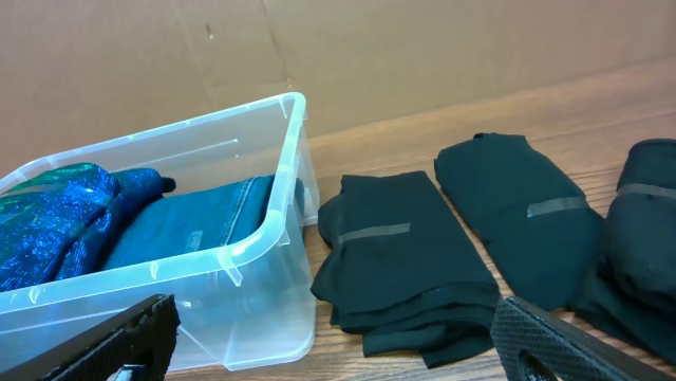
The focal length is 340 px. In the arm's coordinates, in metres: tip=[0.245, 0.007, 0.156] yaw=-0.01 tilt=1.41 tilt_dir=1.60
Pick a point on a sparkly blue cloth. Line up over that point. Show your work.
Sparkly blue cloth: at (67, 210)
Spot straight below the gripper: below the picture
Offset right in the picture: about -0.273 m
Offset up in the picture: about 0.192 m
Picture right, in the arm's axes = (cos(yaw), sin(yaw)) = (cos(-0.01), sin(-0.01)) = (1.000, -0.010)
Picture up, in the arm's axes = (-sin(yaw), cos(yaw)) = (0.010, 1.000)
Move = offset right * picture right + offset up * picture up = -0.273 * (1.000, -0.010) + 0.192 * (0.010, 1.000) = (-0.271, 0.195) m
Goal = tip + move = (0.245, 0.007) + (-0.271, 0.195) = (-0.026, 0.202) m
Length of the move = sqrt((-0.271)^2 + 0.195^2) = 0.334 m
Lined up before the move (within 0.02 m)? 0.334 >= 0.02, so no
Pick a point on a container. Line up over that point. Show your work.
Container: at (238, 284)
Spot straight below the gripper: below the picture
Offset right in the picture: about -0.076 m
Offset up in the picture: about 0.079 m
Picture right, in the arm's axes = (cos(yaw), sin(yaw)) = (cos(-0.01), sin(-0.01)) = (1.000, -0.010)
Picture up, in the arm's axes = (-sin(yaw), cos(yaw)) = (0.010, 1.000)
Move = offset right * picture right + offset up * picture up = -0.076 * (1.000, -0.010) + 0.079 * (0.010, 1.000) = (-0.075, 0.080) m
Goal = tip + move = (0.245, 0.007) + (-0.075, 0.080) = (0.170, 0.087) m
Length of the move = sqrt((-0.075)^2 + 0.080^2) = 0.110 m
Lined up before the move (within 0.02 m)? 0.110 >= 0.02, so no
